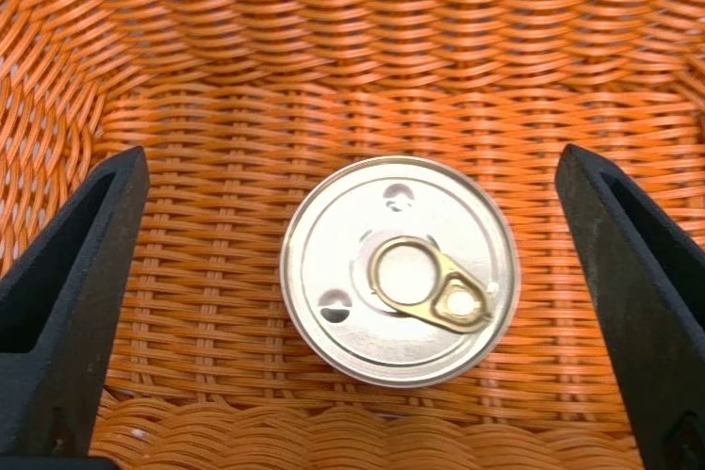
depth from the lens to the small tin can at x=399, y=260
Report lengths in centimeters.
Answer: 18.8 centimeters.
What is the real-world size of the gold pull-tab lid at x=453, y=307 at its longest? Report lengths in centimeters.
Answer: 3.8 centimeters.
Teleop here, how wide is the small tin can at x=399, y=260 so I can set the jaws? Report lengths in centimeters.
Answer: 7.2 centimeters.
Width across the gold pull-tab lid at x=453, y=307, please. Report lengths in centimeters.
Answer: 2.1 centimeters.
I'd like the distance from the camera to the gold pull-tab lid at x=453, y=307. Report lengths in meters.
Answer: 0.183 meters.
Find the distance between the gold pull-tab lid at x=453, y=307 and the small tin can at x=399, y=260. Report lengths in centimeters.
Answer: 2.1 centimeters.
